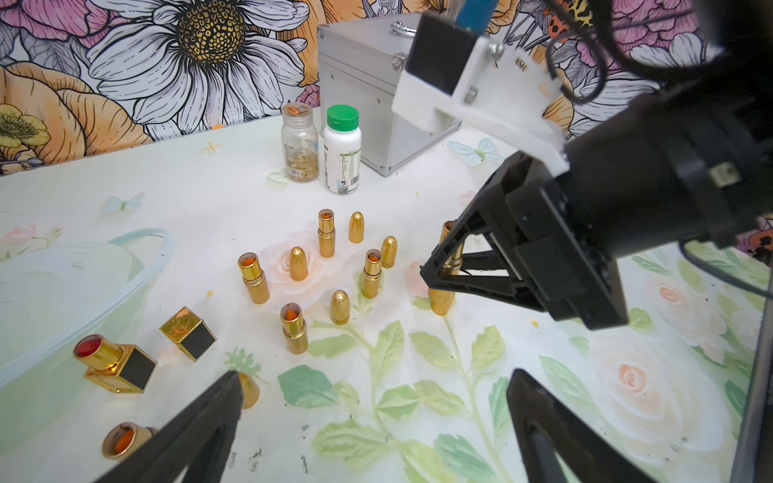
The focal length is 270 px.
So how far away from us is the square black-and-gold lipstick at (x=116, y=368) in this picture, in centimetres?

roughly 19.7 cm

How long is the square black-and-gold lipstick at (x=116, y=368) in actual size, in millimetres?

roughly 60 mm

